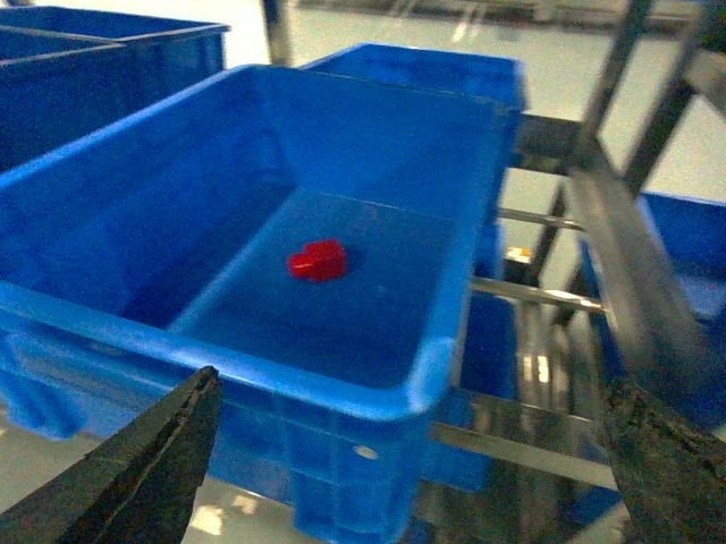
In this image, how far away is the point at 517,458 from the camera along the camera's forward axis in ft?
1.230

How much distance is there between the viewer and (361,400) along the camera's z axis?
18.5 cm

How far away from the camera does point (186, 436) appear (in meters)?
0.080

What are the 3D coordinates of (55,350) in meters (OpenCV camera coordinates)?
(-0.154, 0.034, 0.220)

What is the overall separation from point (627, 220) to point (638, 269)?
0.137 m

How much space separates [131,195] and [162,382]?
270 millimetres

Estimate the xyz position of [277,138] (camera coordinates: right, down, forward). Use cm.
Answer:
(-12.5, -19.3, 61.0)

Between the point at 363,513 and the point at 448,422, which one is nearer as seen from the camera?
the point at 363,513

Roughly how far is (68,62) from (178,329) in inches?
17.47

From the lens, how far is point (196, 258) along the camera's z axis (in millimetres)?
512

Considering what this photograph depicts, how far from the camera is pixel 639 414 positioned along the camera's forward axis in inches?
3.40

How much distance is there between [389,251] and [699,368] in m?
0.338

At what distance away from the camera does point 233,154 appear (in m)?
0.563

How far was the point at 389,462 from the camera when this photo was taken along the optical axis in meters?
0.216

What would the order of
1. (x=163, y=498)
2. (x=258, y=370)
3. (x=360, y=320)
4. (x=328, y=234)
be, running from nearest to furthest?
1. (x=163, y=498)
2. (x=258, y=370)
3. (x=360, y=320)
4. (x=328, y=234)

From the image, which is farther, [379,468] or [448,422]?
[448,422]

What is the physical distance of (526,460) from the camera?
1.229 feet

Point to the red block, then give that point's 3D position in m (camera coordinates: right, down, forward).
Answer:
[315,258], at (-0.058, -0.025, 0.491)
